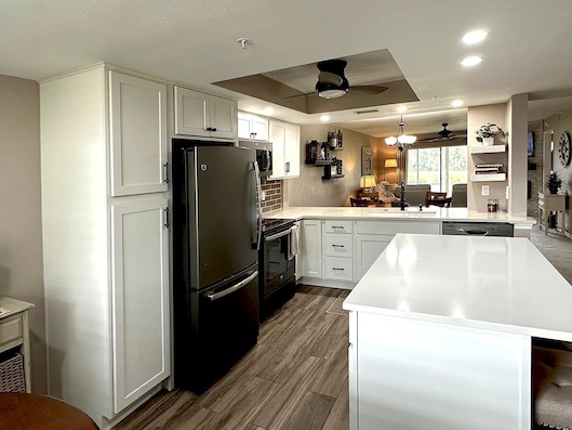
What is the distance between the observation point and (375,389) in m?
1.46

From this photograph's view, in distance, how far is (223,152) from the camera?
2.65 m

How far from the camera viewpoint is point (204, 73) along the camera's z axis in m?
2.42

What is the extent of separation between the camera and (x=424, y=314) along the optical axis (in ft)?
4.36

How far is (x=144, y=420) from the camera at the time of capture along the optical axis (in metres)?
2.25

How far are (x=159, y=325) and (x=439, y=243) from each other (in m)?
1.99

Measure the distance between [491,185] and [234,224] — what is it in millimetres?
3157

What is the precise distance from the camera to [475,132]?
167 inches

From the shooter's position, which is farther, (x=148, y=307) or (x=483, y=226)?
(x=483, y=226)

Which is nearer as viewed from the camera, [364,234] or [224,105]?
[224,105]

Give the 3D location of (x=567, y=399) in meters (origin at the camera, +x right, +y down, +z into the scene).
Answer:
(0.94, 0.61, 1.24)

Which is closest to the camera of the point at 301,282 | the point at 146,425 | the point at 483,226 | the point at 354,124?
the point at 146,425

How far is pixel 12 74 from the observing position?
2.25 meters

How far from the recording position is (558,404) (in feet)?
4.04

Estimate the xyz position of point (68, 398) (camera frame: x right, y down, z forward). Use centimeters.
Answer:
(-138, 116, 240)

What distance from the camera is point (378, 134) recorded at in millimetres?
9570

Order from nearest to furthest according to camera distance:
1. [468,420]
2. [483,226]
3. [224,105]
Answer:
[468,420]
[224,105]
[483,226]

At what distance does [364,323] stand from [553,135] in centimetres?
867

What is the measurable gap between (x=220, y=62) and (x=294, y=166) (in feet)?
8.93

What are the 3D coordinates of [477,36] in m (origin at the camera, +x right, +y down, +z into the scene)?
(1.01, -0.94, 1.98)

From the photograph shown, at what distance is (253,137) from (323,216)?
1254 millimetres

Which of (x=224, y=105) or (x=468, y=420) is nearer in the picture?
(x=468, y=420)

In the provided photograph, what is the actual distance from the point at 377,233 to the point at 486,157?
1547 millimetres
